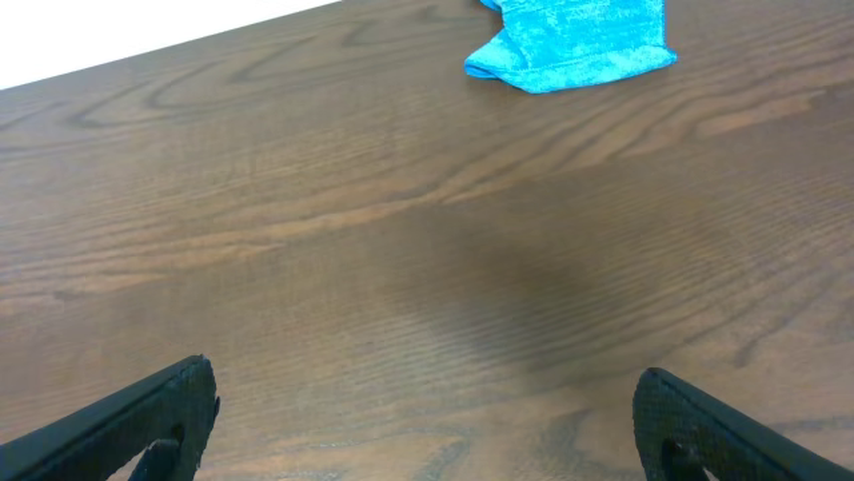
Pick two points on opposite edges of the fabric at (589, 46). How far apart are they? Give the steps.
Actual size ≈ 16.9 cm
Opposite edges: (485, 46), (665, 46)
Apparent size = 665 − 485 = 180 px
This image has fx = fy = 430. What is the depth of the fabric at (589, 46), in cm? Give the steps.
Distance from the camera = focal length × actual size / apparent size = 430 × 16.9 / 180 = 40.4 cm
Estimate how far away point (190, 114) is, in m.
0.474
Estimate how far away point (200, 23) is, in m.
0.555
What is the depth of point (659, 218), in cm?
33.2
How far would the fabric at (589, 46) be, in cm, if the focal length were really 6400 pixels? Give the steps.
Distance from the camera = focal length × actual size / apparent size = 6400 × 16.9 / 180 = 600.9 cm
